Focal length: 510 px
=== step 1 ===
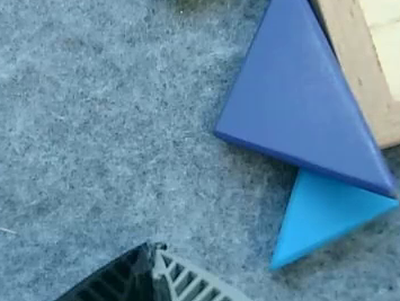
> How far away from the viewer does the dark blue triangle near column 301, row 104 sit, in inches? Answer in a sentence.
The depth of the dark blue triangle near column 301, row 104 is 4.8 inches.
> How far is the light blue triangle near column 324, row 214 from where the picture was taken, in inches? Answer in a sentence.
Seen from the camera, the light blue triangle near column 324, row 214 lies at a depth of 4.8 inches.
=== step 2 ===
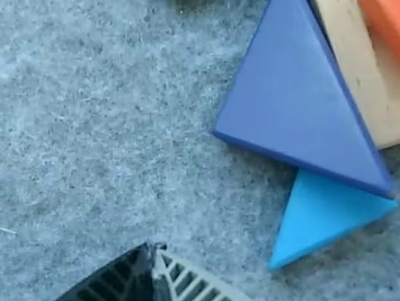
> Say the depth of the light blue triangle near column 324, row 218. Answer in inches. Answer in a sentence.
The depth of the light blue triangle near column 324, row 218 is 4.8 inches.
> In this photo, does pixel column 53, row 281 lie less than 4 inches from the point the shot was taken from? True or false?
False
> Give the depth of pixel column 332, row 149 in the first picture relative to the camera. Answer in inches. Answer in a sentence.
The image puts pixel column 332, row 149 in the first picture at a depth of 4.6 inches.
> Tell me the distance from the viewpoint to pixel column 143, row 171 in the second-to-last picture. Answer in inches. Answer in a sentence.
Seen from the camera, pixel column 143, row 171 in the second-to-last picture lies at a depth of 5.5 inches.
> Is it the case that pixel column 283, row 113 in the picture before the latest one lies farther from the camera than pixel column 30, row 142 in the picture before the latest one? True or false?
False
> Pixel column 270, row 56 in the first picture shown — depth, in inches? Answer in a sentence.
The camera is separated from pixel column 270, row 56 in the first picture shown by 5.0 inches.
